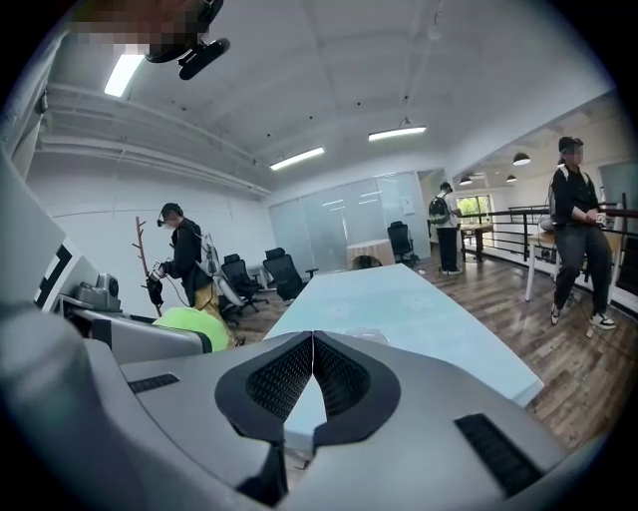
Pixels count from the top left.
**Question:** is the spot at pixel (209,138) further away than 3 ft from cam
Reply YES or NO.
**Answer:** YES.

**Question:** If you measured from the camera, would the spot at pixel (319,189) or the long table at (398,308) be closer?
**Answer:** The long table at (398,308) is in front.

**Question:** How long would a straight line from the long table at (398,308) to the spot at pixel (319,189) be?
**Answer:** Approximately 12.9 ft.

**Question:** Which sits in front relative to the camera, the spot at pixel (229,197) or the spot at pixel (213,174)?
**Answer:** Going with the spot at pixel (213,174).

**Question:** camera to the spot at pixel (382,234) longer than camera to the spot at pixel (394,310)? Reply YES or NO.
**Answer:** YES.

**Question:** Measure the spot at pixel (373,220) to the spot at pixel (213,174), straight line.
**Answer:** ~12.2 ft

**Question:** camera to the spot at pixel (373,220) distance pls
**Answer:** I'd say 12.4 ft.

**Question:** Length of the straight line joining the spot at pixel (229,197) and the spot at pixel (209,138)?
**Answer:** Just about 4.5 ft.

